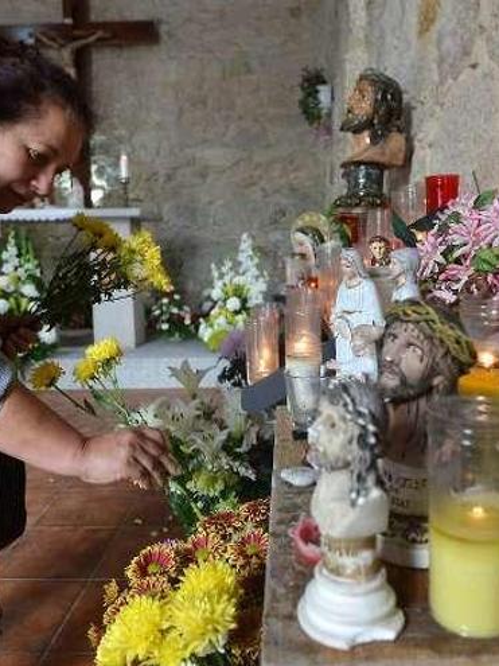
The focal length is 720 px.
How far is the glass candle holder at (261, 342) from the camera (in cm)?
176.6
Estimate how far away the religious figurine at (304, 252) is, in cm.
200.4
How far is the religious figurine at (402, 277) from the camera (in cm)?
114.0
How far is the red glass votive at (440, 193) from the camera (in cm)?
175.0
